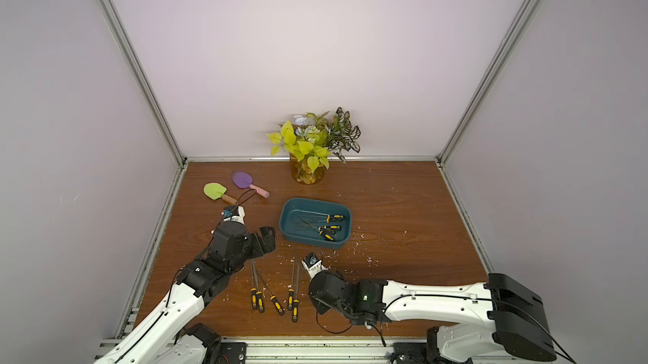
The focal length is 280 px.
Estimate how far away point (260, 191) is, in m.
1.105
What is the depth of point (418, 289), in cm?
51.5
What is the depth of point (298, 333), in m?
0.793
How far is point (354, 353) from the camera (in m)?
0.767
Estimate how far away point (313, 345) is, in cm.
78.6
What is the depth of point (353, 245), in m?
0.973
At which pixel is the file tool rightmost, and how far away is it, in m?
(334, 217), 1.010 m
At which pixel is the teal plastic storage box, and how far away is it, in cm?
(320, 225), 100.9 cm
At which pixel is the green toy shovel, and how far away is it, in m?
(214, 191), 1.134 m
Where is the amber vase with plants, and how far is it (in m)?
(308, 162), 0.965 m
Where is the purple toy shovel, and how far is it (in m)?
(242, 180), 1.171 m
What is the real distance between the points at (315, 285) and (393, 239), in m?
0.485
